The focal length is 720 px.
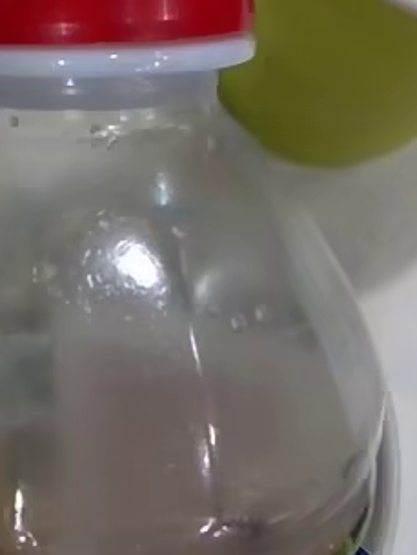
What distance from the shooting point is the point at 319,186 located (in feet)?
1.59

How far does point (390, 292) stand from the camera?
481 mm

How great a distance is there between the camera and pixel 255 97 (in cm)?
40.8

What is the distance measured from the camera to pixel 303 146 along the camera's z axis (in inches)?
17.29

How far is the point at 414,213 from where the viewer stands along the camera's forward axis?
0.49 meters
